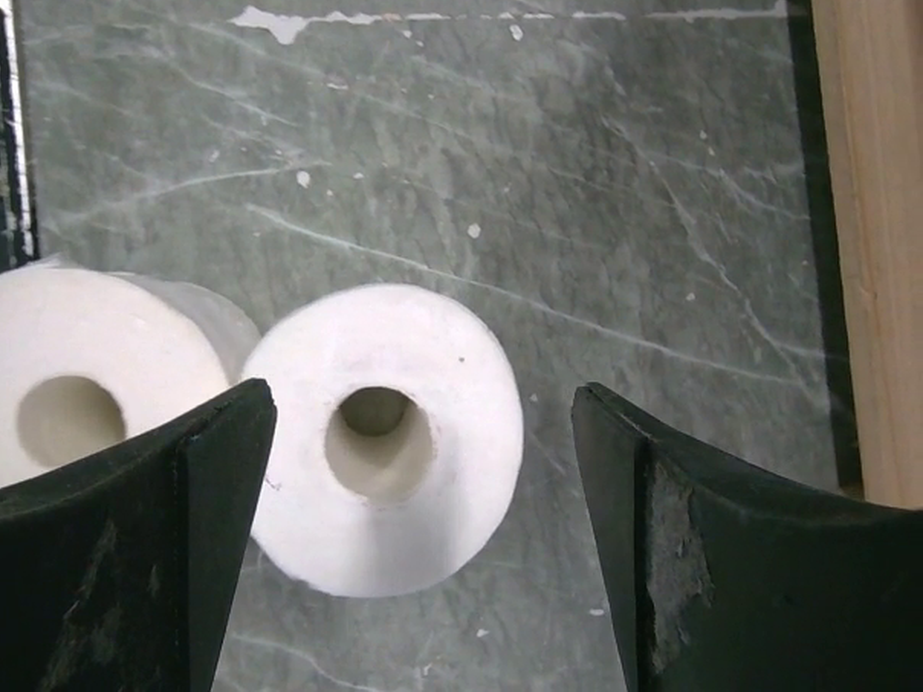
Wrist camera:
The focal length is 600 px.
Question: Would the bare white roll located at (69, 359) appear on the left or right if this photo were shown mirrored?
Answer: right

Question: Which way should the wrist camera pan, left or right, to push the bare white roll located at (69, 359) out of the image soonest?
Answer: right

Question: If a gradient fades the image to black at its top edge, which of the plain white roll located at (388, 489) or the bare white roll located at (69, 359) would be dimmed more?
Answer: the bare white roll

